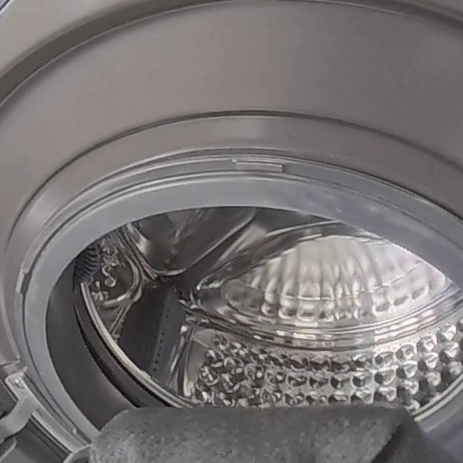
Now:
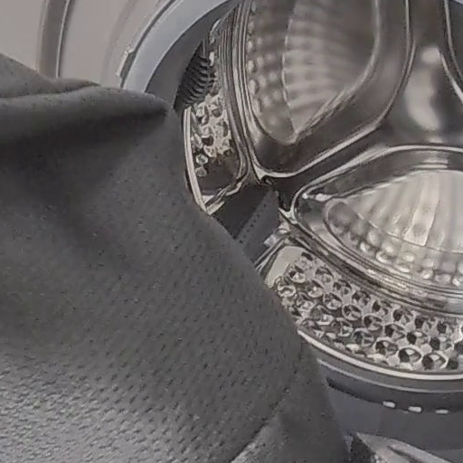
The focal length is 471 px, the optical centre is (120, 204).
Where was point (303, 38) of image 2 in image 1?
hidden
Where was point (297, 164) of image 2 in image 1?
[185, 259]
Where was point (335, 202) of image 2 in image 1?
[230, 283]
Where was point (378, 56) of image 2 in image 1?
hidden
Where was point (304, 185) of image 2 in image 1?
[198, 278]
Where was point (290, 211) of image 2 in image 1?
[193, 302]
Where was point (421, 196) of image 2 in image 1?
[306, 261]
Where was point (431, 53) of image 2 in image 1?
hidden
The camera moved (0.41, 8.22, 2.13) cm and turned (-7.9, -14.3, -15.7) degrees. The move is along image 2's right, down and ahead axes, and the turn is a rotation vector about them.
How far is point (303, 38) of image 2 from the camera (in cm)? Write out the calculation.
Same point in image 1: hidden, so can't triangulate
Depth: about 48.6 cm
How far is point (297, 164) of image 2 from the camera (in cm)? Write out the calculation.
Same point in image 1: (185, 259)
Lens distortion: too large to triangulate
Depth: about 56.1 cm
